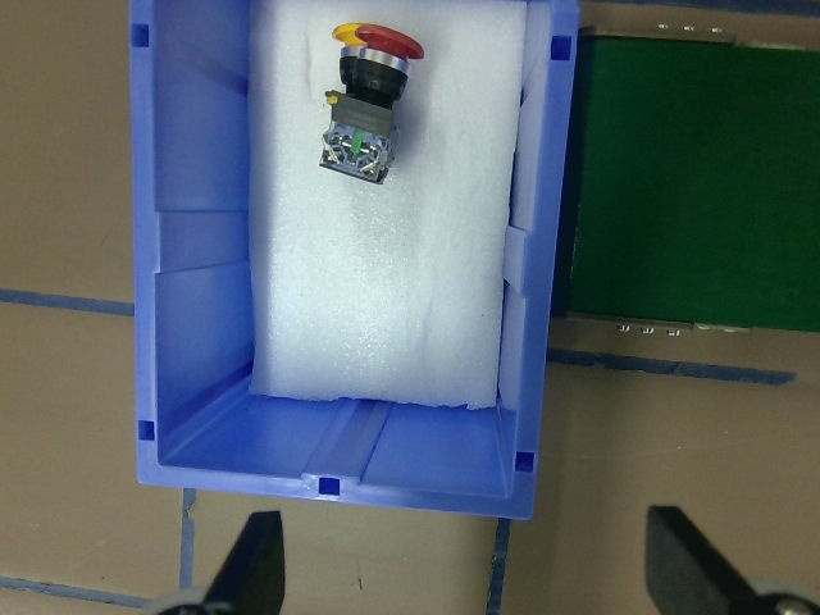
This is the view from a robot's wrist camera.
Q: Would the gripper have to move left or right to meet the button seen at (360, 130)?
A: Left.
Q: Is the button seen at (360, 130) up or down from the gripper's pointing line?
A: Up.
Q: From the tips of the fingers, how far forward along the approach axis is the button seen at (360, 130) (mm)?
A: Approx. 178mm.
